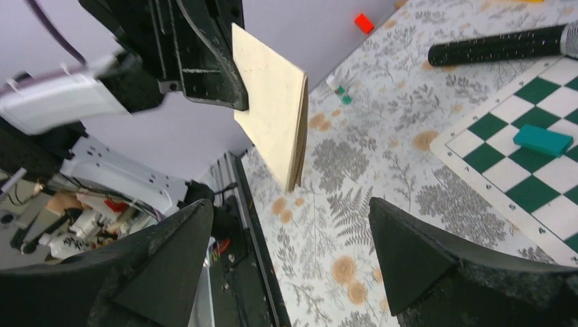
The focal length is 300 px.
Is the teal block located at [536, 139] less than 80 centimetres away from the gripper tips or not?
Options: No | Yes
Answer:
Yes
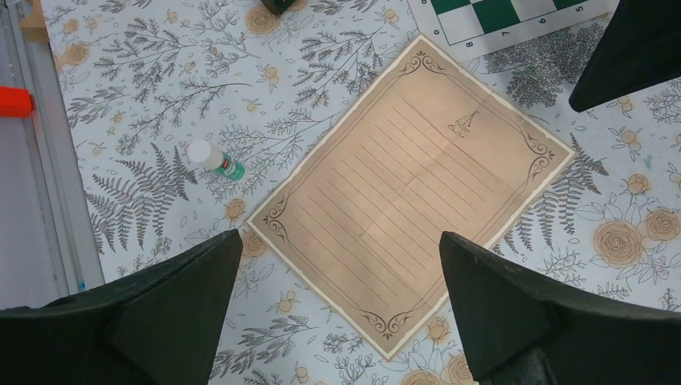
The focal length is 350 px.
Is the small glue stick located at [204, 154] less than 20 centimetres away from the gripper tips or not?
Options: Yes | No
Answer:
Yes
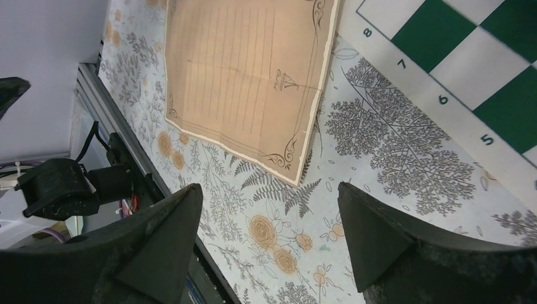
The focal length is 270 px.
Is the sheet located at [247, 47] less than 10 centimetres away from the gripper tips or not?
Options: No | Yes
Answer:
No
